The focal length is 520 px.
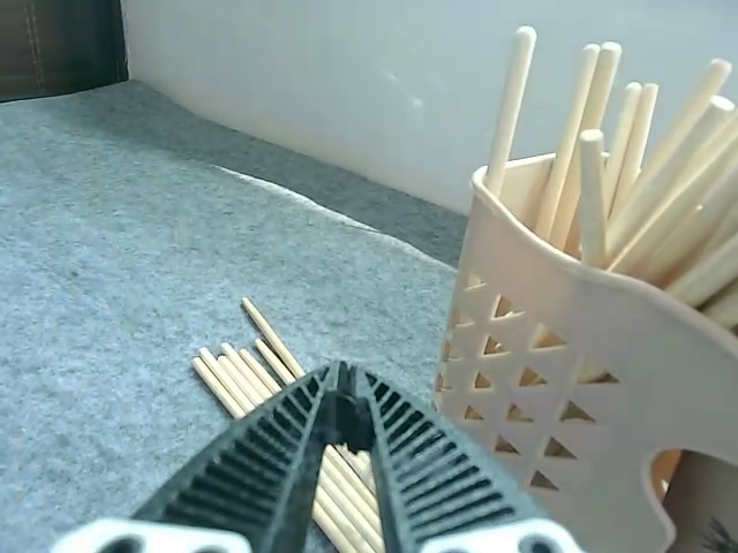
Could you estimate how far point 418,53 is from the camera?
0.47 metres

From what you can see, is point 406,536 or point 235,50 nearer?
point 406,536

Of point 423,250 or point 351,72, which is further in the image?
point 351,72

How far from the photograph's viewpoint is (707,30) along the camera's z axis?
0.35m

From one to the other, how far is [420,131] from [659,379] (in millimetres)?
413

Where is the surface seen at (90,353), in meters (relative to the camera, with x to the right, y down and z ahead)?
(-0.161, 0.042, 0.288)

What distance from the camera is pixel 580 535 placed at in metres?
0.16

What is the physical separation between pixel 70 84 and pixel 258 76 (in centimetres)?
26.9

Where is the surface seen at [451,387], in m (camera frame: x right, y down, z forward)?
(0.026, 0.041, 0.190)

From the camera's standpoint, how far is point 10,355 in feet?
0.91

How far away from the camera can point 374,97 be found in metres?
0.51

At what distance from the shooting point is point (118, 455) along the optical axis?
239 mm

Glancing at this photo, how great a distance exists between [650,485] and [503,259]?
0.226 ft

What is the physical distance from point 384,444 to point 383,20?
452 millimetres

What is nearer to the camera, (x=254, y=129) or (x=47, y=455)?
(x=47, y=455)

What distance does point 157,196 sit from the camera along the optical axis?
44.8cm

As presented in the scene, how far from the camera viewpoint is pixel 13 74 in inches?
24.15
